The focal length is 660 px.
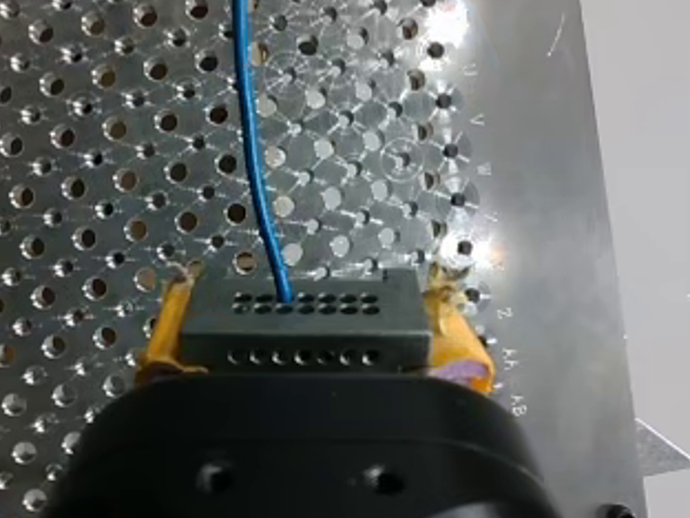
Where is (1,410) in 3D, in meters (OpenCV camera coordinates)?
(-0.137, 0.060, 0.256)

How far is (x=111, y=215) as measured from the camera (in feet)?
0.845

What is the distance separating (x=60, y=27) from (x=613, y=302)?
24.9 centimetres

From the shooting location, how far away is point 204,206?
0.860 ft

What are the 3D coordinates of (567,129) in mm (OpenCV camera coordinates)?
(91, -53, 280)

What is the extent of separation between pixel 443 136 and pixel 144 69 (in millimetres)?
122

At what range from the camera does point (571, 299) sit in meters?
0.285

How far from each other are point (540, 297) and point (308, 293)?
189mm

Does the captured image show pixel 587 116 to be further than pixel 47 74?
Yes

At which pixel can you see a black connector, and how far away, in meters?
(301, 311), 0.112 meters

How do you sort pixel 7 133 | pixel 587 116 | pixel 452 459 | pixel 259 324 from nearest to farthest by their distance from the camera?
pixel 452 459 < pixel 259 324 < pixel 7 133 < pixel 587 116

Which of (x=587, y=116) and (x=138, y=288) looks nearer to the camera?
(x=138, y=288)

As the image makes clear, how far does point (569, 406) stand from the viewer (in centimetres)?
28.8

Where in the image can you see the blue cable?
[257,160]

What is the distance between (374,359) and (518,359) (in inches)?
7.43

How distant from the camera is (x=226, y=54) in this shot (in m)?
0.259

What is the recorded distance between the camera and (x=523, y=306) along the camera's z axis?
283mm

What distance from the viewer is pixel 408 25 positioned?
0.883 ft

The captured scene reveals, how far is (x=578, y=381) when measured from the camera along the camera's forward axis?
0.288 m
